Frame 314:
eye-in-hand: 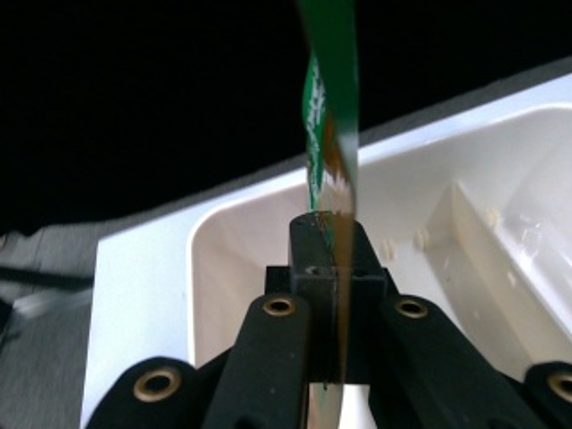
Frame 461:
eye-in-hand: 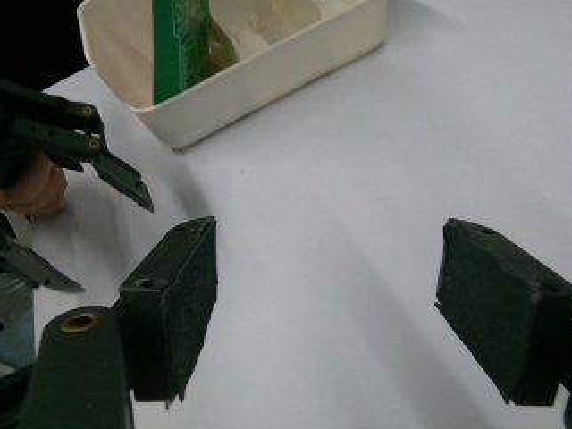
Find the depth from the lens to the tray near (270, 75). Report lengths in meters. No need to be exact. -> Its depth is about 0.30 m.
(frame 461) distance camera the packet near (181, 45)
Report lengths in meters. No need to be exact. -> The camera is 0.26 m from the packet near (181, 45).
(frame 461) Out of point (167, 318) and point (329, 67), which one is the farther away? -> Point (329, 67) is the more distant one.
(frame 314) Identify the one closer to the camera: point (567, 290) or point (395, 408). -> The closer one is point (395, 408).
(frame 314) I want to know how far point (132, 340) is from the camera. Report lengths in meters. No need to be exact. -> Roughly 0.29 m.
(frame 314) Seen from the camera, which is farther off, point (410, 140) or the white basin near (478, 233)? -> The more distant is point (410, 140).
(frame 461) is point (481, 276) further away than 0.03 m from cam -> Yep
